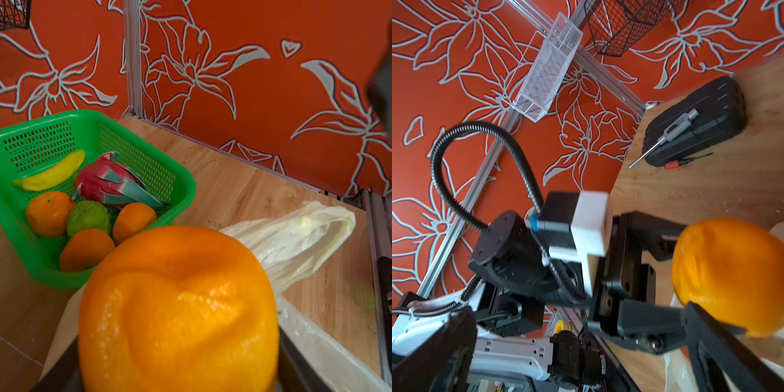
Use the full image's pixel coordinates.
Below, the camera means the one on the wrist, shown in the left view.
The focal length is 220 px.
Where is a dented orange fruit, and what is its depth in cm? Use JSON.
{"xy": [178, 306], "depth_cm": 6.1}
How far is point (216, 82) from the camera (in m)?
0.62
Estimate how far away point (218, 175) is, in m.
0.56
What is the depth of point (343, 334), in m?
0.32
